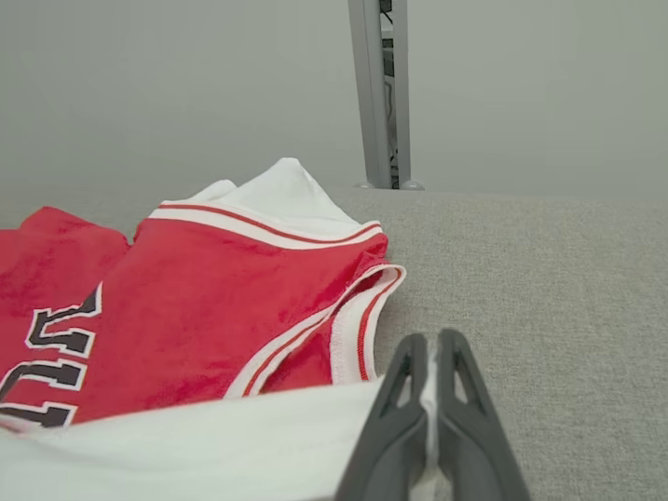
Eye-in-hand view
Depth-wise, of the spot at pixel (x=251, y=376) and the spot at pixel (x=328, y=264), the nearer is the spot at pixel (x=251, y=376).
Measured point to point, the spot at pixel (x=289, y=223) and the spot at pixel (x=251, y=376) are 115 millimeters apart.
The segment joining the spot at pixel (x=328, y=264) and the spot at pixel (x=515, y=149) has a length of 461 millimeters.
From where the picture was taken, the spot at pixel (x=255, y=131) is about 695 millimeters away.
The distance from the camera to the spot at pixel (x=515, y=149) is 618 millimeters.
The spot at pixel (x=322, y=366) sits 199 millimeters from the camera.
The camera's distance to the spot at pixel (x=289, y=223) comes out to 290 millimeters.
